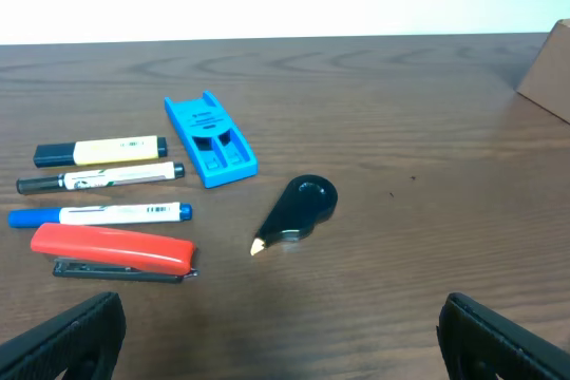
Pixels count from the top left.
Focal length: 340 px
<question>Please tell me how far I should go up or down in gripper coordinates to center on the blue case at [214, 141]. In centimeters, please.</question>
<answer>Down by 3.2 centimetres.</answer>
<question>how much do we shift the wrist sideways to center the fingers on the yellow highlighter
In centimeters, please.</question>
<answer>Left by 17.8 centimetres.</answer>
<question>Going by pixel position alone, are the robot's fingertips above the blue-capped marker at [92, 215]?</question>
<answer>No.</answer>
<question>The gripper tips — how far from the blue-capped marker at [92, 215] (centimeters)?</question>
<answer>22.8 centimetres.</answer>
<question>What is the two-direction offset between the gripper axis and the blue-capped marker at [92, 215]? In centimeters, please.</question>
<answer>Left by 14.8 centimetres and down by 6.4 centimetres.</answer>
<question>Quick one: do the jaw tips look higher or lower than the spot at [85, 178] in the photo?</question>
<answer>Lower.</answer>
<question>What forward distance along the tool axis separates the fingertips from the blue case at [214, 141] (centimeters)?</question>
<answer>24.8 centimetres.</answer>
